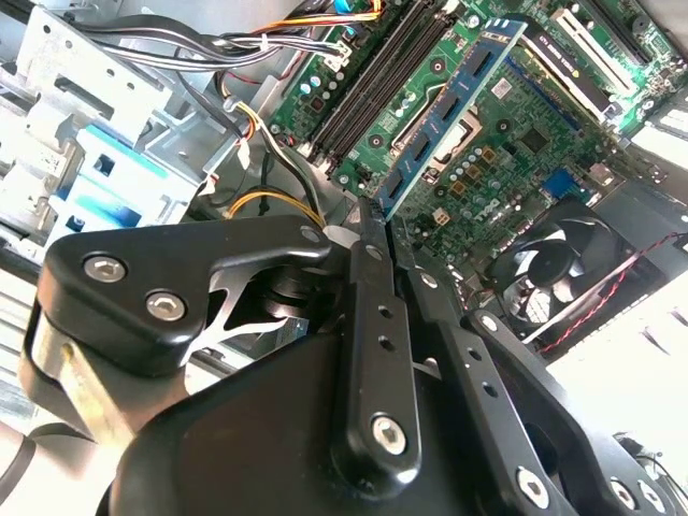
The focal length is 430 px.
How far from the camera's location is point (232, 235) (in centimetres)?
10.1

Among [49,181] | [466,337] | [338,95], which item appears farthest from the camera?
[338,95]

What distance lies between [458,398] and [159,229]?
7.1 cm

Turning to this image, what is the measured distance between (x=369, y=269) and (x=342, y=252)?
0.01 m

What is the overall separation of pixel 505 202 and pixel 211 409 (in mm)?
368

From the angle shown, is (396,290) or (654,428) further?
(654,428)

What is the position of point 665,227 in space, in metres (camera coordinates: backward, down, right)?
(-0.277, -0.018, 0.212)

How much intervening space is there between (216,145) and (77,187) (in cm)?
8.6

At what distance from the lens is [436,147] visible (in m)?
0.16

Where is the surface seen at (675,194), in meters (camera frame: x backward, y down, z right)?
(-0.285, -0.041, 0.226)

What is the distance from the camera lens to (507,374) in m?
0.11

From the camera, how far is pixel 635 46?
1.032 ft

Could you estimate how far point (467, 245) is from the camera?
40.9 centimetres

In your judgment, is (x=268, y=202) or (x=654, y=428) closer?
(x=268, y=202)

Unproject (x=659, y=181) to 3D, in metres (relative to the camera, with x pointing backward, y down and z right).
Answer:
(-0.302, -0.053, 0.227)

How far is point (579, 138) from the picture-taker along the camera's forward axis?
13.94 inches

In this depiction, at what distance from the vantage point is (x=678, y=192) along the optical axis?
11.19 inches

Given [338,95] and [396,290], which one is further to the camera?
[338,95]

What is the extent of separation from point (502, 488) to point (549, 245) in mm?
289

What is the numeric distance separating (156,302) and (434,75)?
0.31m

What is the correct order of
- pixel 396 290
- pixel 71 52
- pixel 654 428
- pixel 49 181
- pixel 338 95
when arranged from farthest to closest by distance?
pixel 654 428, pixel 338 95, pixel 49 181, pixel 71 52, pixel 396 290

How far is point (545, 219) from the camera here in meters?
0.34

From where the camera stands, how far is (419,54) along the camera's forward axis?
31.9 centimetres
